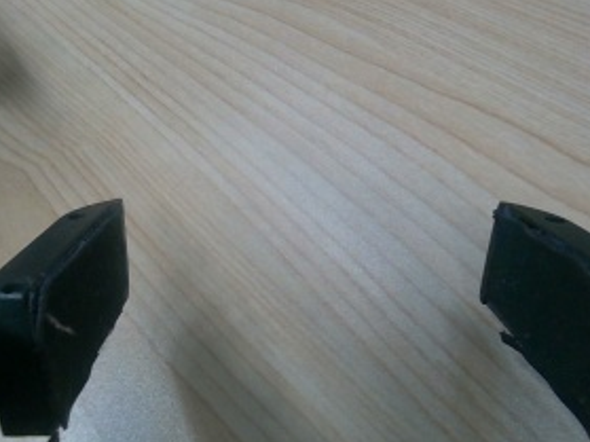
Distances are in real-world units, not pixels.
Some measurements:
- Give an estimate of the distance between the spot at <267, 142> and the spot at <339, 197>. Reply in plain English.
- The direct distance between the spot at <267, 142> and the spot at <339, 197> works out to 3.0 cm.
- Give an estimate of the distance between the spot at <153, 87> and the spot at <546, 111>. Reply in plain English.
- The direct distance between the spot at <153, 87> and the spot at <546, 111> works out to 12.8 cm.
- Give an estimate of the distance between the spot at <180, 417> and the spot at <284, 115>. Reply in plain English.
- The direct distance between the spot at <180, 417> and the spot at <284, 115> works out to 9.3 cm.
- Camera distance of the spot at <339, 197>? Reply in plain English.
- The z-distance from the camera to the spot at <339, 197> is 13.1 cm.
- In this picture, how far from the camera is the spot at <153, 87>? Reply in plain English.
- Along the camera's viewing axis, the spot at <153, 87> is 15.9 cm out.
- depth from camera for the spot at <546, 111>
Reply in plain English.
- In this image, the depth of the spot at <546, 111> is roughly 14.2 cm.
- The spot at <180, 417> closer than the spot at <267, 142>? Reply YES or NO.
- YES.
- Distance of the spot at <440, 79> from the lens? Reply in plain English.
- From the lens, the spot at <440, 79> is about 15.2 cm away.
